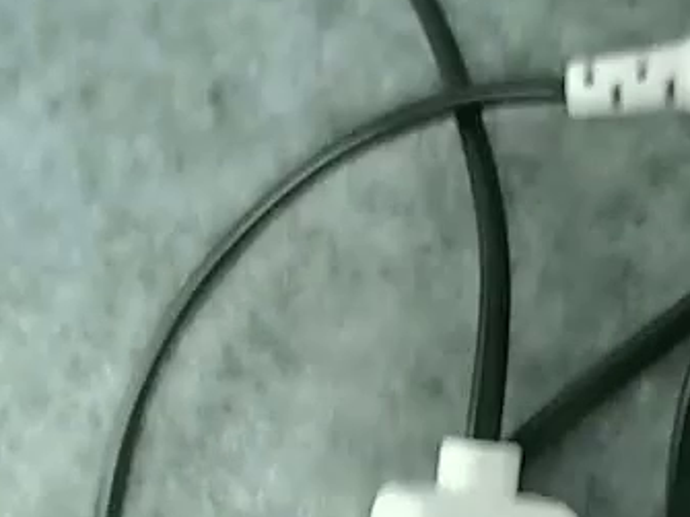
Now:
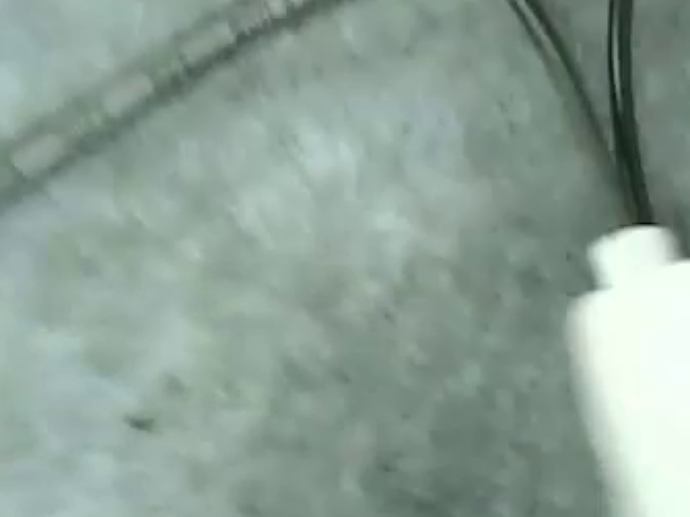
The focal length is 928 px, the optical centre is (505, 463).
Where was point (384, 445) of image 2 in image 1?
out of view
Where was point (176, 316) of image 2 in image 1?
out of view
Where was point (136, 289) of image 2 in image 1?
out of view
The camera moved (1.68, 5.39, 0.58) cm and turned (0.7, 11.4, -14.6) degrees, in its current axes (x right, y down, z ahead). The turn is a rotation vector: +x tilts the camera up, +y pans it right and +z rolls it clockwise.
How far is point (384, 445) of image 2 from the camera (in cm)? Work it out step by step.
Same point in image 1: out of view, so can't triangulate
Depth by eye ~ 13.8 cm
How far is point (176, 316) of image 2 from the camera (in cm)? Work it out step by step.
Same point in image 1: out of view, so can't triangulate
Depth by eye ~ 13.9 cm
